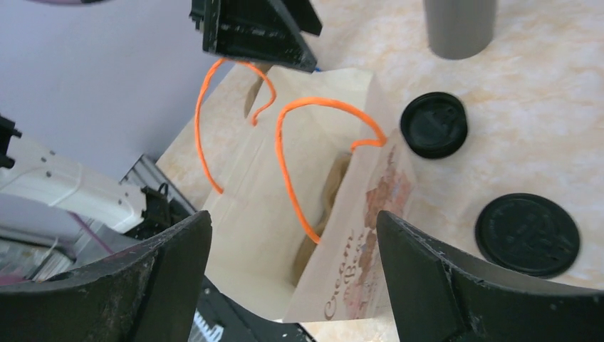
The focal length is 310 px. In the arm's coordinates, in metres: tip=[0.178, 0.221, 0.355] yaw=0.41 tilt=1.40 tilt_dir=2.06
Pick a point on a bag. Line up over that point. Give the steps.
Bag: at (338, 292)
Where the gripper would land: (399, 298)
Error right in the picture ≈ -0.031 m
Error up in the picture ≈ -0.013 m
Picture right, in the arm's axes = (cos(yaw), sin(yaw)) = (cos(0.41), sin(0.41)) = (0.917, 0.399)
Picture up, in the arm's axes = (-sin(yaw), cos(yaw)) = (-0.399, 0.917)
Move = error right × picture right + error up × picture up = -0.031 × (0.917, 0.399) + (-0.013) × (-0.399, 0.917) = (-0.023, -0.024) m
Goal = tip + move = (0.178, 0.221) + (-0.023, -0.024) = (0.155, 0.197) m
Distance to move = √((-0.023)² + (-0.024)²) = 0.033 m
Lined up before moving (within 0.02 m)? 0.033 ≥ 0.02, so no
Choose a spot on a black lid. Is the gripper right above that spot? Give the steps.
Black lid: at (527, 231)
Where the gripper would land: (399, 298)
Error right in the picture ≈ 0.148 m
Error up in the picture ≈ 0.042 m
Picture right, in the arm's axes = (cos(yaw), sin(yaw)) = (cos(0.41), sin(0.41)) = (0.917, 0.399)
Picture up, in the arm's axes = (-sin(yaw), cos(yaw)) = (-0.399, 0.917)
Move = error right × picture right + error up × picture up = 0.148 × (0.917, 0.399) + 0.042 × (-0.399, 0.917) = (0.119, 0.098) m
Goal = tip + move = (0.178, 0.221) + (0.119, 0.098) = (0.297, 0.319) m
Distance to move = √(0.119² + 0.098²) = 0.154 m
Lined up (within 0.02 m)? 0.154 ≥ 0.02, so no
